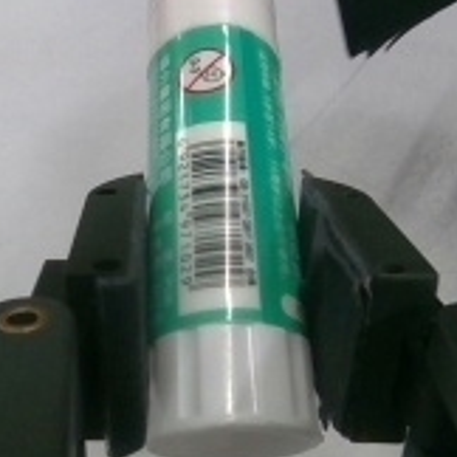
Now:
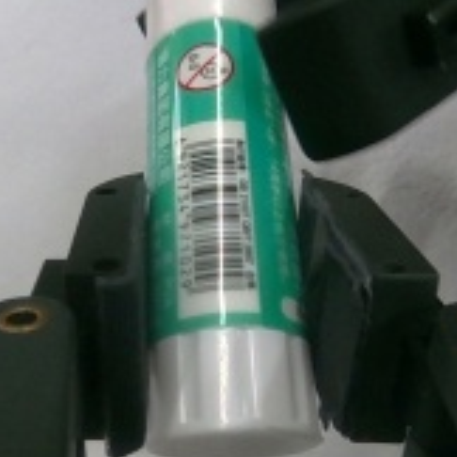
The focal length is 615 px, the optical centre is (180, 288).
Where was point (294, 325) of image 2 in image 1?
moved
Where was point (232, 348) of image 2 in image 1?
moved
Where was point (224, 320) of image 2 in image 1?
moved
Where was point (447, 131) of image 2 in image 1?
out of view
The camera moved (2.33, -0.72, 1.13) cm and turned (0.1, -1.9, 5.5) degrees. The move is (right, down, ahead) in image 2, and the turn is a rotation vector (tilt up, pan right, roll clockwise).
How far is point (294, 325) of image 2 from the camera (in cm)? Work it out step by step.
Same point in image 1: it moved, so can't triangulate
Depth by eye: about 8.8 cm
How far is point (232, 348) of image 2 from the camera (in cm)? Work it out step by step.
Same point in image 1: it moved, so can't triangulate
Depth by eye: about 8.3 cm
